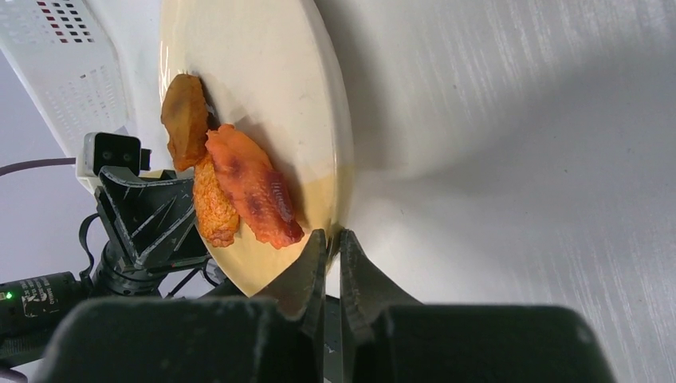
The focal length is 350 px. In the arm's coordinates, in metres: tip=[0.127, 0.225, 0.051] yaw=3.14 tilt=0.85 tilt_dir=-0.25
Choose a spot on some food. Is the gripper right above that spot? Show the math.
Food: pixel (247, 187)
Going straight down, the gripper lands at: (389, 200)
Offset right in the picture ≈ -0.063 m
Offset up in the picture ≈ -0.007 m (measured in the arm's xy plane; from this camera angle, the point appears above the landing spot)
Picture right, in the arm's axes = (cos(yaw), sin(yaw)) = (cos(3.14), sin(3.14)) = (-1.000, 0.002)
Picture up, in the arm's axes = (-sin(yaw), cos(yaw)) = (-0.002, -1.000)
Move = offset right × picture right + offset up × picture up = -0.063 × (-1.000, 0.002) + (-0.007) × (-0.002, -1.000) = (0.063, 0.007) m
Goal = tip + move = (0.127, 0.225) + (0.063, 0.007) = (0.190, 0.232) m
Length of the move = √(0.063² + 0.007²) = 0.063 m
Lined up (within 0.02 m)? 0.063 ≥ 0.02, so no
